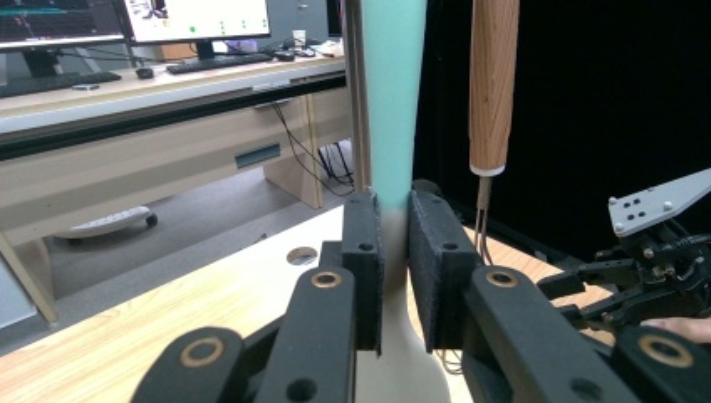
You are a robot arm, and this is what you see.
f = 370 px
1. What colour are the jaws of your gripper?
Your gripper's jaws are black.
2. Tell me the distance from the viewpoint to the spot at (69, 178). Answer in a sentence.
The scene depth at the spot at (69, 178) is 1.206 m.
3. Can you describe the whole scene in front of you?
Your gripper is holding an upright utensil with a teal handle and a pale lower end, and a wire utensil with a wooden handle hangs to its right. Another black mechanical gripper is at the right edge, in front of a dark backdrop. On the left, a desk holds monitors and keyboards, with a grey floor below it.
4. Please verify whether the lens is less than 1 m from the spot at (64, 387).
yes
5. Check which of the spot at (587, 26) and the whisk handle at (492, 76) is farther from the camera. Answer in a sentence.
Measured from the camera, the farther of the spot at (587, 26) and the whisk handle at (492, 76) is the spot at (587, 26).
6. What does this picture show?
Your black gripper jaws are closed around a utensil with a teal handle, above a light wooden table in a room with desks and computer monitors.
